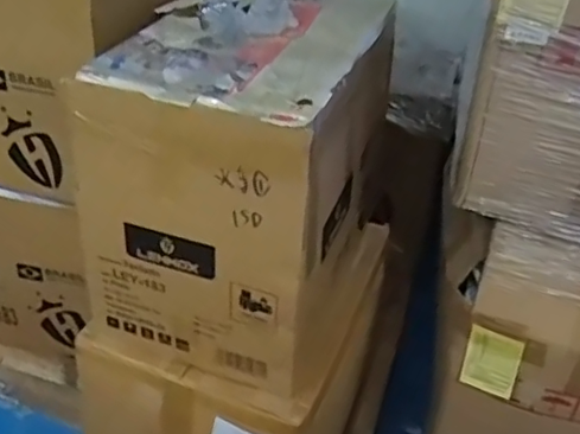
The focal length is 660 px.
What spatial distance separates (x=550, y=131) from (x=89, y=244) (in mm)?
632

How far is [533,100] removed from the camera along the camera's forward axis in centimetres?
82.5

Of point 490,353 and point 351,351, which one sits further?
point 351,351

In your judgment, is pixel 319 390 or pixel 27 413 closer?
pixel 319 390

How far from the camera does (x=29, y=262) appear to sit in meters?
1.294

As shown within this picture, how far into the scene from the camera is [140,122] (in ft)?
2.569

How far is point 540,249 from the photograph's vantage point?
0.928 meters

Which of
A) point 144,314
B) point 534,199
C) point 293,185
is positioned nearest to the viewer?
point 293,185

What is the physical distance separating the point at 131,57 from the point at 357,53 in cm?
30.7

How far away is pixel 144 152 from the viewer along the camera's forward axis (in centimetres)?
79.9

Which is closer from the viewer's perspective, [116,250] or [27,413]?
[116,250]

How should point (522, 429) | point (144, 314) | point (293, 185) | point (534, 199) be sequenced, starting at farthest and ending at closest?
point (522, 429), point (144, 314), point (534, 199), point (293, 185)

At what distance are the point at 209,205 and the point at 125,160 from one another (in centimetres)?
12.1

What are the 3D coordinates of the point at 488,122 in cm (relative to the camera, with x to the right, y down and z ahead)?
(25.4, -12.3, 85.8)

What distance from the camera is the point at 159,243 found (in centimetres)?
87.8

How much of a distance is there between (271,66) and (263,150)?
7.87 inches

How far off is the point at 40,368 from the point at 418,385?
2.640 ft

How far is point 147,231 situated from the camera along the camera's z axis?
0.874m

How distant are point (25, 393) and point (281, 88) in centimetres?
91.7

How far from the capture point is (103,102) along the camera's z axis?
2.582 feet

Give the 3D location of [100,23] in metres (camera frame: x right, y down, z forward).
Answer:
(-0.272, -0.277, 0.914)

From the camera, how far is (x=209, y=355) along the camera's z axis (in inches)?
37.92

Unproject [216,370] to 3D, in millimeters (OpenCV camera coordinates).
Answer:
(-107, 218, 970)
